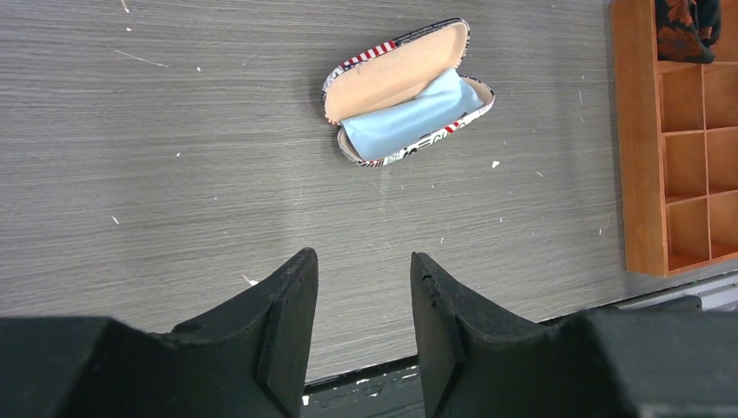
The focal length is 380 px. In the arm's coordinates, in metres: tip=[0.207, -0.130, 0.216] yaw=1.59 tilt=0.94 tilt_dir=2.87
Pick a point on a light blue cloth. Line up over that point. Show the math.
Light blue cloth: at (385, 130)
Going straight down, the gripper lands at: (283, 233)
Offset right in the image ≈ 0.089 m
Offset up in the image ≈ 0.094 m
Image right, in the arm's axes = (cos(yaw), sin(yaw)) = (cos(1.59), sin(1.59)) = (-0.019, 1.000)
Image up, in the arm's axes = (-sin(yaw), cos(yaw)) = (-1.000, -0.019)
Move = offset right × image right + offset up × image up = 0.089 × (-0.019, 1.000) + 0.094 × (-1.000, -0.019) = (-0.096, 0.087) m
New position = tip + move = (0.207, -0.130) + (-0.096, 0.087) = (0.111, -0.043) m
Length of the move = √((-0.096)² + 0.087²) = 0.130 m
Lined up already (within 0.02 m)? 0.130 ≥ 0.02, so no
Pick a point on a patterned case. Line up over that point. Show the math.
Patterned case: at (380, 50)
Going straight down, the gripper lands at: (283, 233)
Offset right in the image ≈ 0.070 m
Offset up in the image ≈ 0.153 m
Image right, in the arm's axes = (cos(yaw), sin(yaw)) = (cos(1.59), sin(1.59)) = (-0.019, 1.000)
Image up, in the arm's axes = (-sin(yaw), cos(yaw)) = (-1.000, -0.019)
Move = offset right × image right + offset up × image up = 0.070 × (-0.019, 1.000) + 0.153 × (-1.000, -0.019) = (-0.154, 0.067) m
New position = tip + move = (0.207, -0.130) + (-0.154, 0.067) = (0.053, -0.063) m
Length of the move = √((-0.154)² + 0.067²) = 0.168 m
Lined up already (within 0.02 m)? 0.168 ≥ 0.02, so no
